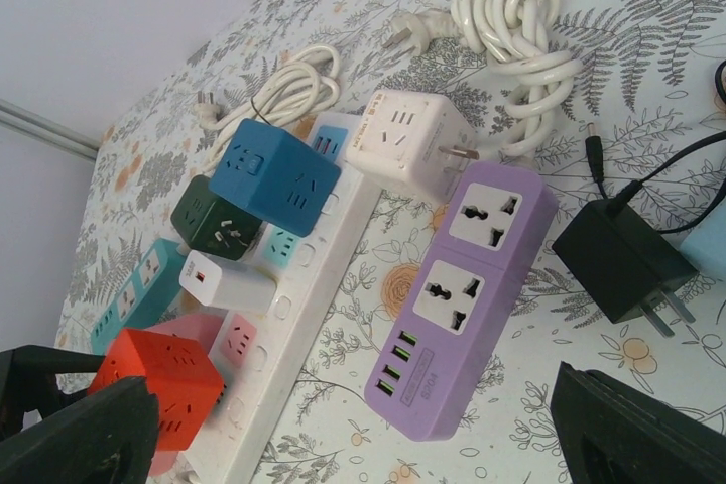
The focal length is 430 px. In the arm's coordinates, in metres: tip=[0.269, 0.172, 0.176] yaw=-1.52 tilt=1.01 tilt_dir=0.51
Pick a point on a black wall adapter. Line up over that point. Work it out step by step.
Black wall adapter: at (622, 257)
Where the gripper would land: (560, 422)
Error right in the picture ≈ 0.047 m
Error up in the picture ≈ 0.066 m
Picture right, in the arm's axes = (cos(yaw), sin(yaw)) = (cos(-1.52), sin(-1.52)) = (0.051, -0.999)
Picture up, in the arm's axes = (-sin(yaw), cos(yaw)) = (0.999, 0.051)
Move = error right × picture right + error up × picture up = 0.047 × (0.051, -0.999) + 0.066 × (0.999, 0.051) = (0.068, -0.044) m
Goal = tip + move = (0.269, 0.172) + (0.068, -0.044) = (0.337, 0.128) m
Length of the move = √(0.068² + (-0.044)²) = 0.081 m
Already lined up (within 0.02 m)? 0.081 ≥ 0.02, so no
